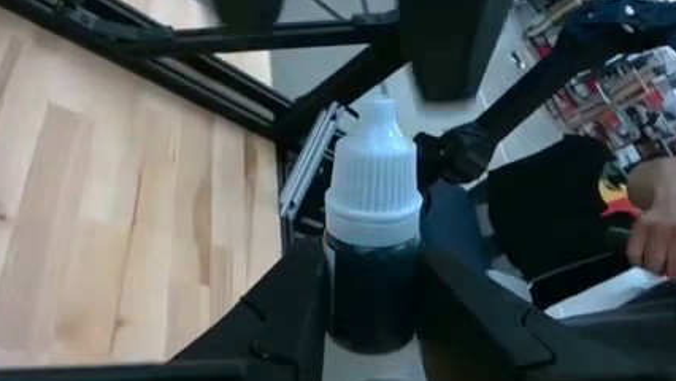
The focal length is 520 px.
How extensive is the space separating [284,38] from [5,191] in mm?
293

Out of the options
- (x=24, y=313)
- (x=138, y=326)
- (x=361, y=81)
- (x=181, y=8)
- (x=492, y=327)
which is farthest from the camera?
(x=181, y=8)

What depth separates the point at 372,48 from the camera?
56.5cm

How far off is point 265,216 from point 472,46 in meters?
0.515

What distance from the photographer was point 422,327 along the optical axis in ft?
0.320

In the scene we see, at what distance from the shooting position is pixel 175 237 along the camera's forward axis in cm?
49.0

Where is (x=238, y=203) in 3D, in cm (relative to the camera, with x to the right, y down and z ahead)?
(-11.1, 1.5, 57.4)

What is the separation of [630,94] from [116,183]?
14.299 feet

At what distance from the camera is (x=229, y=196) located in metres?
0.568

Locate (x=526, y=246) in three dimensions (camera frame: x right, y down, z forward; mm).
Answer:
(694, 207, 1921)

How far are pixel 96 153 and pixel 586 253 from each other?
5.609 feet

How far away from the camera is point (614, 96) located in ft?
13.266

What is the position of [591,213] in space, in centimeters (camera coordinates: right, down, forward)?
(88.7, 8.0, 181.7)

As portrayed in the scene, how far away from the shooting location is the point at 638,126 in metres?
3.903

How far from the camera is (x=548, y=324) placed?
0.232 ft

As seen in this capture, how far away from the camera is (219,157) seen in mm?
585

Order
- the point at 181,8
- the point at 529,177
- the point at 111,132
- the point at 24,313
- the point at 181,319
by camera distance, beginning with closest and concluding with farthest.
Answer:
the point at 24,313 < the point at 181,319 < the point at 111,132 < the point at 181,8 < the point at 529,177

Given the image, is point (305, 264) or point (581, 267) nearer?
point (305, 264)

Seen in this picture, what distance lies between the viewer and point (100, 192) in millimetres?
450

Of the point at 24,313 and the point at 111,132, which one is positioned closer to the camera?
the point at 24,313

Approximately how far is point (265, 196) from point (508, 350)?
1.837ft

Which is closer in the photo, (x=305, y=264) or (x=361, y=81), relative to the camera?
(x=305, y=264)

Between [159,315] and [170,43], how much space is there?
0.268 metres
